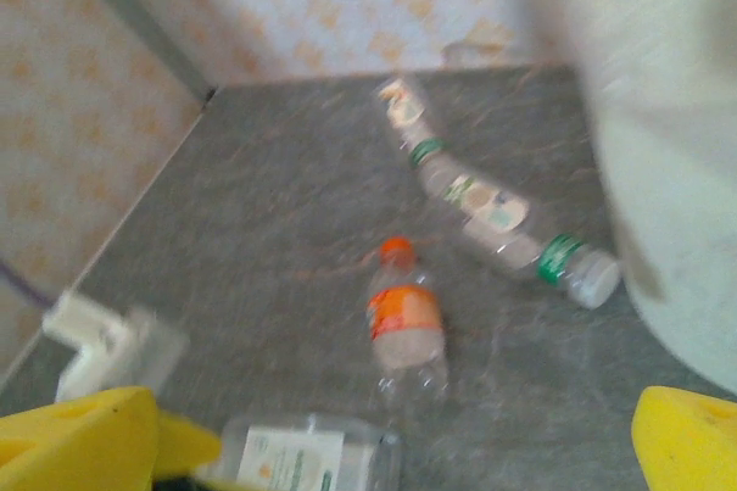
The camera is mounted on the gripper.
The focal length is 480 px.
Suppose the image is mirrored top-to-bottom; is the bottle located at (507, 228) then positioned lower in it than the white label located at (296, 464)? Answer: yes
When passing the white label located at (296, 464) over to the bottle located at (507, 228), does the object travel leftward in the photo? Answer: no
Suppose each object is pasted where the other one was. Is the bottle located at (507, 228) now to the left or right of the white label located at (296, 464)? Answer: left
